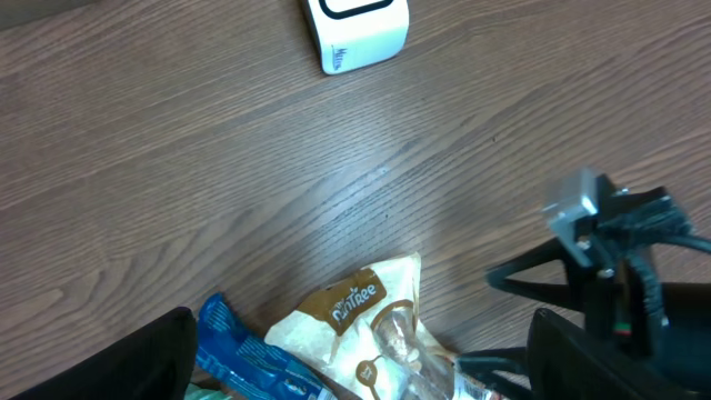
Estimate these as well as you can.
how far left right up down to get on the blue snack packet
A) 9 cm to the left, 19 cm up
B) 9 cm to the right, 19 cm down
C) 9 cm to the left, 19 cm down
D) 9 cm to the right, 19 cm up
C) 9 cm to the left, 19 cm down
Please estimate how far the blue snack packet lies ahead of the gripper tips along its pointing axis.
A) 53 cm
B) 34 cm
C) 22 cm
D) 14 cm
D) 14 cm
